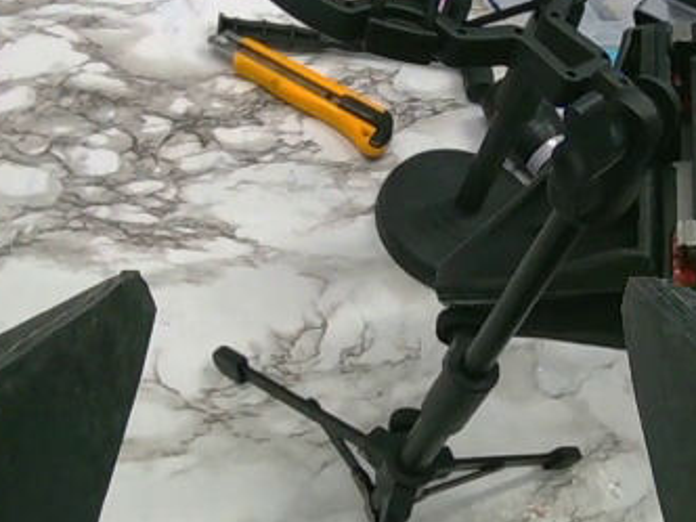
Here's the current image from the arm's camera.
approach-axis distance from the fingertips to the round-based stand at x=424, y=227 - 229 millimetres.
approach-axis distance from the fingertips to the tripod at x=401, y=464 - 56 millimetres.
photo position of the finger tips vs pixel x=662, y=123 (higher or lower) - Lower.
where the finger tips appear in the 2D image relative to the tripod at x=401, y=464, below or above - Above.
